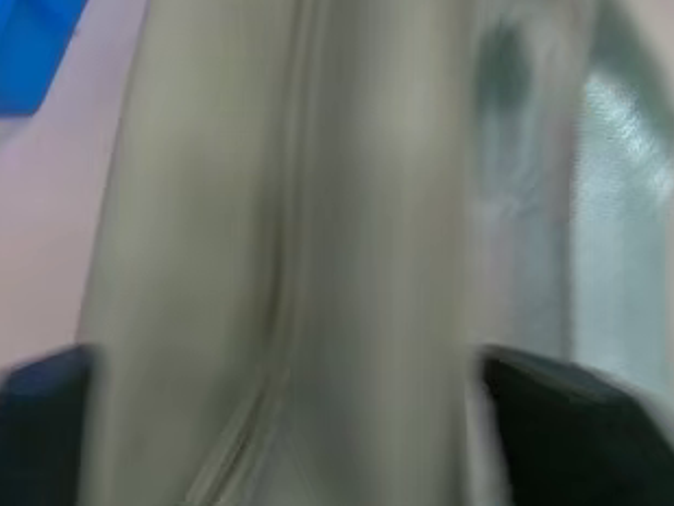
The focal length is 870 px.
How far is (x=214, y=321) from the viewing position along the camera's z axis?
121 mm

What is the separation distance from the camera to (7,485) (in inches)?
2.85

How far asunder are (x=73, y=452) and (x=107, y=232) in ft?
0.182

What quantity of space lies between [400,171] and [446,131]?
0.41 inches

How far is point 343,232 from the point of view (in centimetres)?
11.8

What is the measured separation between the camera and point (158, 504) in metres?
0.113

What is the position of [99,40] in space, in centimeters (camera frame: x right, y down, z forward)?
(-12.3, -10.9, 44.1)

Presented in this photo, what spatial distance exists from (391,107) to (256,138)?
0.086 ft

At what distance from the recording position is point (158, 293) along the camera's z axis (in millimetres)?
122

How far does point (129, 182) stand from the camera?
0.451 feet

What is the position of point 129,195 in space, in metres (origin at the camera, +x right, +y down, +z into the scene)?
(-0.033, -0.009, 0.136)

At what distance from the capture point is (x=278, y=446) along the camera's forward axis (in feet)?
0.403

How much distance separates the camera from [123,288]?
0.124 meters

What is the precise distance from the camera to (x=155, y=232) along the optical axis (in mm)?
129

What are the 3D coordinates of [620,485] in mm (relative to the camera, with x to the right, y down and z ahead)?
(25, 21, 79)
